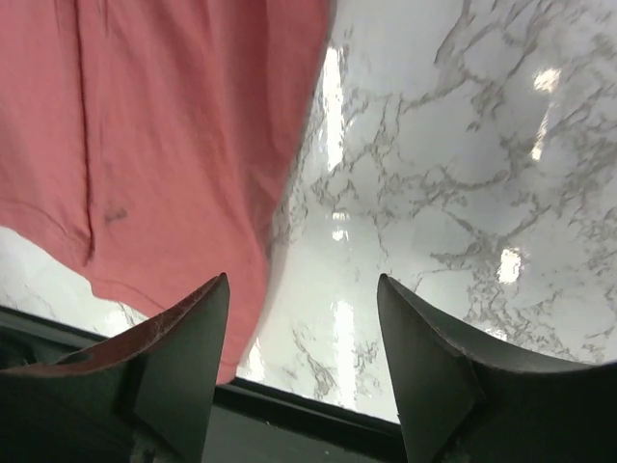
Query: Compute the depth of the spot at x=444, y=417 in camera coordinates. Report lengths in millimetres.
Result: about 78 mm
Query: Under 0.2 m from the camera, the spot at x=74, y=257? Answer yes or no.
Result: no
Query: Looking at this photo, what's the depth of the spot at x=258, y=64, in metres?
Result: about 0.151 m
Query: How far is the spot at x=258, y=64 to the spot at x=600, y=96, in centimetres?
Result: about 11.9 cm
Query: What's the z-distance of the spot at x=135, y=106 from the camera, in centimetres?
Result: about 18.9 cm
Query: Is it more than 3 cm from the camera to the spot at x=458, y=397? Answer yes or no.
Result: yes
